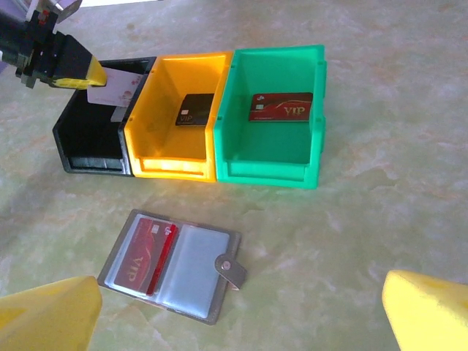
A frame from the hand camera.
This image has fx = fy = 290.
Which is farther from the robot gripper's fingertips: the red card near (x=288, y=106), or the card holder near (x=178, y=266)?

The red card.

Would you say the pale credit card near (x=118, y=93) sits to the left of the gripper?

Yes.

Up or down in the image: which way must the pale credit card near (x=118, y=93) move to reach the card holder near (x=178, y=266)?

Down.

